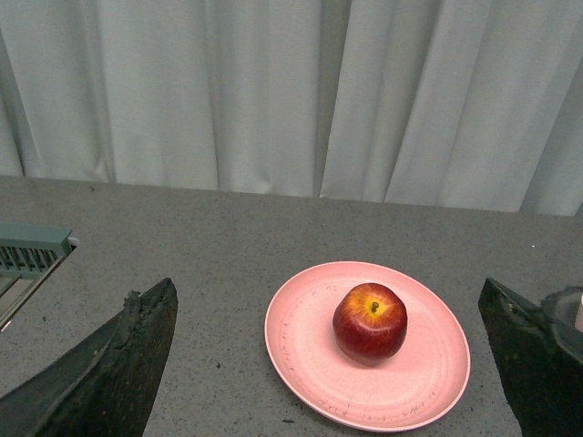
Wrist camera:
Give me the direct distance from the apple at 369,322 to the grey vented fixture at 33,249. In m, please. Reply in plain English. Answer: Going straight from the apple at 369,322 to the grey vented fixture at 33,249 covers 0.541 m.
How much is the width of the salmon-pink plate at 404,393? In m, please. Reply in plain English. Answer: For the salmon-pink plate at 404,393, the width is 0.223 m.
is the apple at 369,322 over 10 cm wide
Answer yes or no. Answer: no
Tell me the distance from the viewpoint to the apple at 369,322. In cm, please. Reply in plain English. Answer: The camera is separated from the apple at 369,322 by 36.7 cm.
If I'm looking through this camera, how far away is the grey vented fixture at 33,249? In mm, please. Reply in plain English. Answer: The distance from the camera to the grey vented fixture at 33,249 is 580 mm.
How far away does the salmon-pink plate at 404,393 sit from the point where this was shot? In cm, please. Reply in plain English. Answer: Measured from the camera, the salmon-pink plate at 404,393 is 37.3 cm away.
